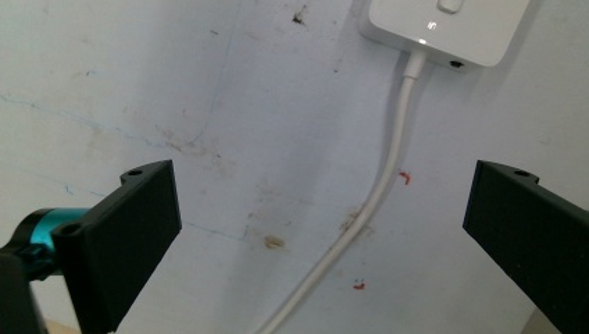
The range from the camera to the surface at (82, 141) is 8.9 in.
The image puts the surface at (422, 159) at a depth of 8.8 in.
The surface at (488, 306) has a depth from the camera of 9.8 in.
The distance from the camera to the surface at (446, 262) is 9.5 in.
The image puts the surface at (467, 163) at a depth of 8.8 in.
